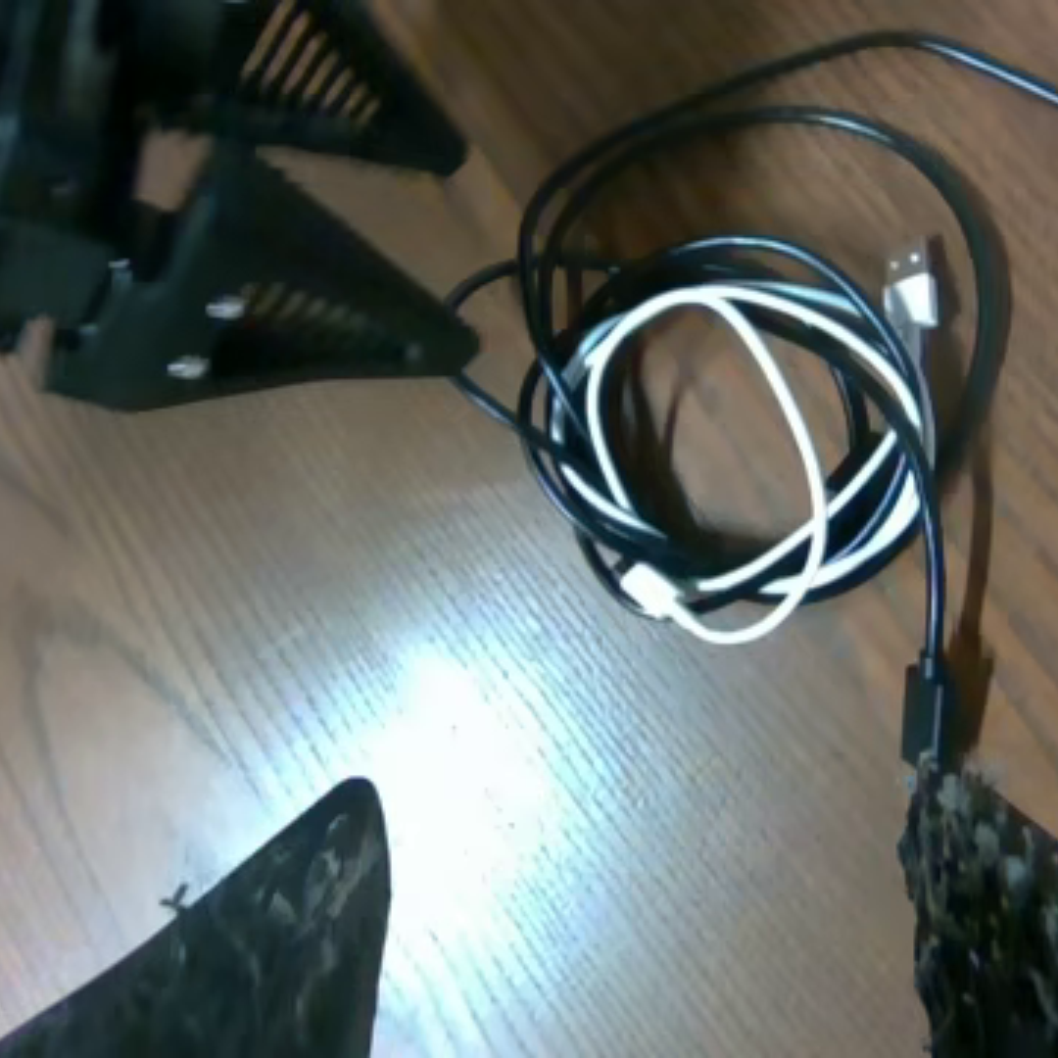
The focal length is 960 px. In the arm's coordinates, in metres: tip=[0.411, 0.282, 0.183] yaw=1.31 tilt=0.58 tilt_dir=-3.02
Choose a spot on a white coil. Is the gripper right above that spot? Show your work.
White coil: at (727, 636)
Where the gripper would land: (781, 710)
Error right in the image ≈ -0.015 m
Error up in the image ≈ 0.022 m
Image right, in the arm's axes = (cos(yaw), sin(yaw)) = (cos(1.31), sin(1.31)) = (0.258, 0.966)
Image up, in the arm's axes = (-sin(yaw), cos(yaw)) = (-0.966, 0.258)
Move = error right · image right + error up · image up = -0.015 · (0.258, 0.966) + 0.022 · (-0.966, 0.258) = (-0.025, -0.009) m
New position = tip + move = (0.411, 0.282) + (-0.025, -0.009) = (0.386, 0.273) m
Distance to move = √((-0.025)² + (-0.009)²) = 0.027 m
Lined up (within 0.02 m)? 0.027 ≥ 0.02, so no
